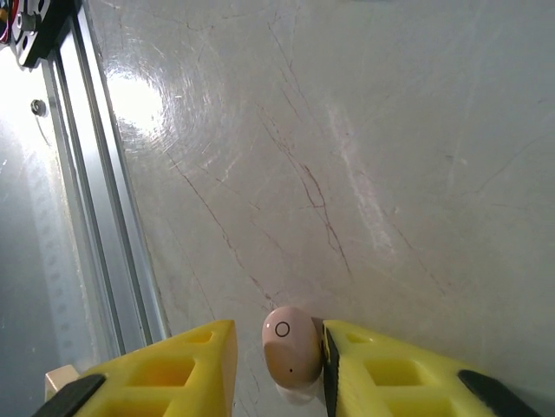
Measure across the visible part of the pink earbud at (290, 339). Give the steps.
True span: about 2.1 cm
Opposite edges: (285, 307), (298, 388)
Span in the image = sqrt((298 - 285)^2 + (388 - 307)^2) = 82 px
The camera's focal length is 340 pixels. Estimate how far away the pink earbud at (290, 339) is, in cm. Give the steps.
Depth = focal length * true span / span in the image = 340 * 2.1 / 82 = 8.7 cm
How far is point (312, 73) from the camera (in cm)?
9.4
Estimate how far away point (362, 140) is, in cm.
8.6
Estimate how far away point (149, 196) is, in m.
0.151
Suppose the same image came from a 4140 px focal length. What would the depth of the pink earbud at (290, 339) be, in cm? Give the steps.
Depth = focal length * true span / span in the image = 4140 * 2.1 / 82 = 106.0 cm
